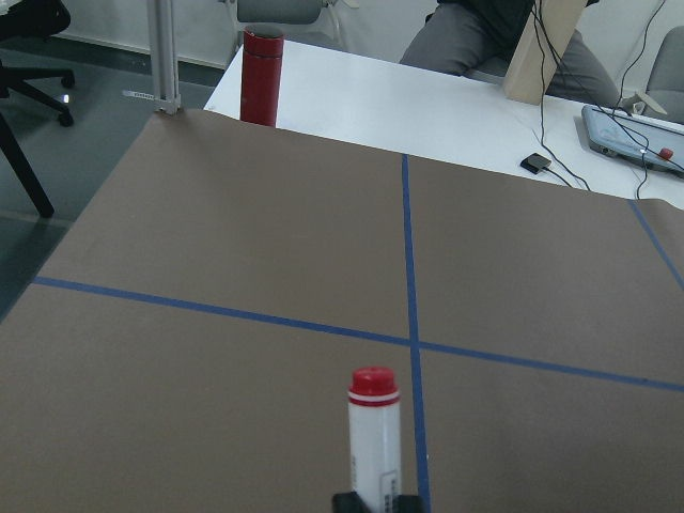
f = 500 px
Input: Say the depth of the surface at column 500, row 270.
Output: about 66.2cm
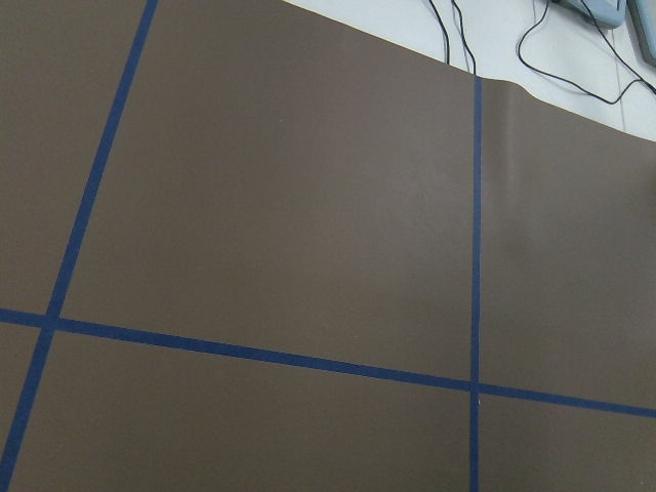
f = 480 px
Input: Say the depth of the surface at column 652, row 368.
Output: about 53.8cm
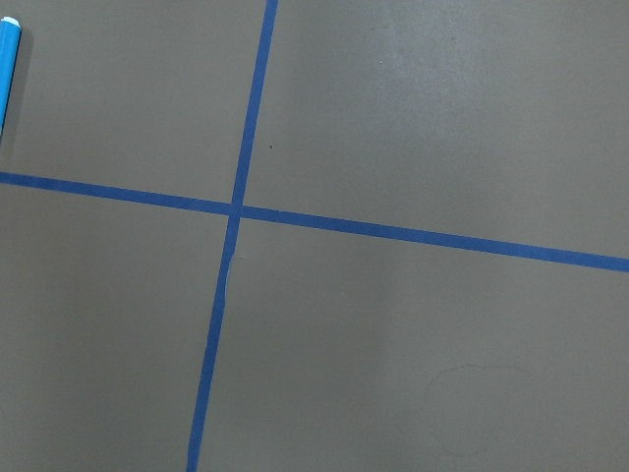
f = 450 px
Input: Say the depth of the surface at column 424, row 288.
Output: about 35.9cm
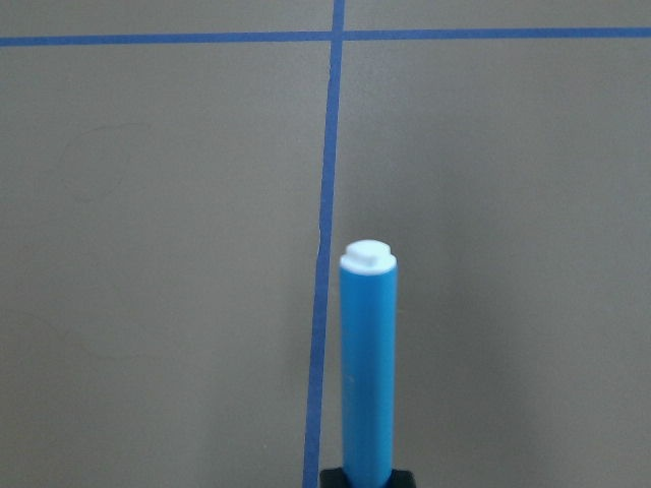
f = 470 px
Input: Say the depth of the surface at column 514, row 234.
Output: about 35.0cm
